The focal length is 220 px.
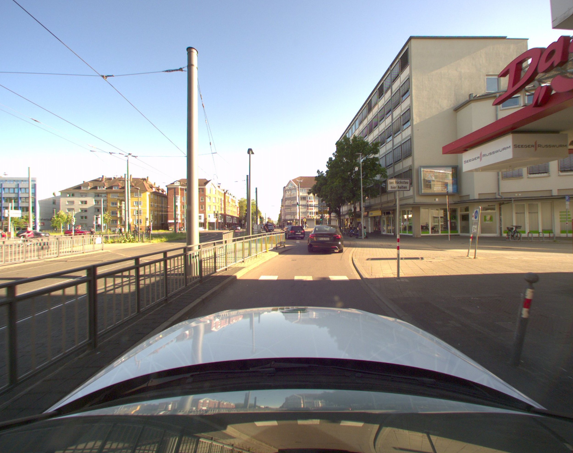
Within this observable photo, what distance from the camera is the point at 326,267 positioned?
304 inches

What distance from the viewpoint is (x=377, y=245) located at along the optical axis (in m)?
15.4

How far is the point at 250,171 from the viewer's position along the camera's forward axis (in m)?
9.56

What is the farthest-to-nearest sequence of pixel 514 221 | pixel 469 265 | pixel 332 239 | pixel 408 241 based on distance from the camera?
pixel 514 221
pixel 408 241
pixel 332 239
pixel 469 265

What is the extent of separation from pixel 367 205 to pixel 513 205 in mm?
16523

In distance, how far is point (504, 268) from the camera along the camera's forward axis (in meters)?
6.84

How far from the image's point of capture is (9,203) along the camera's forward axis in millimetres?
78621

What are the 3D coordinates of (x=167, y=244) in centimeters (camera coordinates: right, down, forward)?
(-971, 142, 1810)

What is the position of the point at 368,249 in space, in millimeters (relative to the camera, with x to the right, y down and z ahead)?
(4715, 1292, 12861)

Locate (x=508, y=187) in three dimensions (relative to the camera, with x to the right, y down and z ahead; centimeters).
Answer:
(1939, -336, 1947)

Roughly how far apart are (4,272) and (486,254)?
19.3 metres

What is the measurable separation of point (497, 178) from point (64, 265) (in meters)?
30.0

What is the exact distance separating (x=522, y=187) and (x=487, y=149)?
21.1 meters

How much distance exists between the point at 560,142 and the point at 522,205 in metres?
20.5

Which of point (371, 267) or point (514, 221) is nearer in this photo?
point (371, 267)

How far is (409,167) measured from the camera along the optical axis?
74.5 ft

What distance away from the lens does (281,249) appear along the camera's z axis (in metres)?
12.1

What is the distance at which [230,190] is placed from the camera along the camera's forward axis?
2619 centimetres

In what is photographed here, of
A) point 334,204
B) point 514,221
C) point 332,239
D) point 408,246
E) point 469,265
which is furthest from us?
point 334,204

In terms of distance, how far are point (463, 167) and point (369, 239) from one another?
16358 mm

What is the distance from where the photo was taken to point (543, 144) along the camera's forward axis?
182 inches

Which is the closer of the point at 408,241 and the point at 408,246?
the point at 408,246

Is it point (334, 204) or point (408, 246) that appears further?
point (334, 204)
